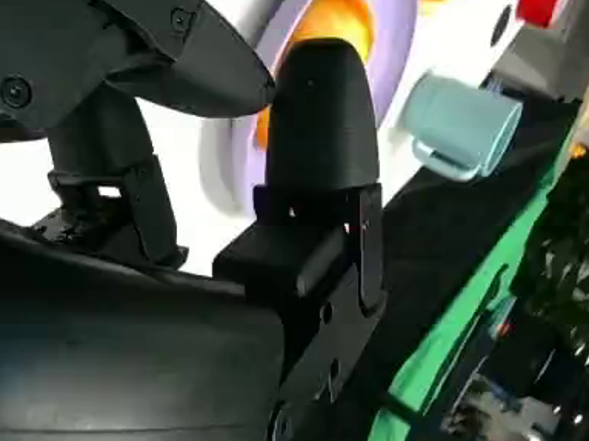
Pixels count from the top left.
Q: Going by the picture, should the mug be shifted right or left to make it less off-centre?
A: Left
Q: Drag the mug horizontally toward the nearest side edge of the frame. Which of its sides is at the front, left or right?
A: Right
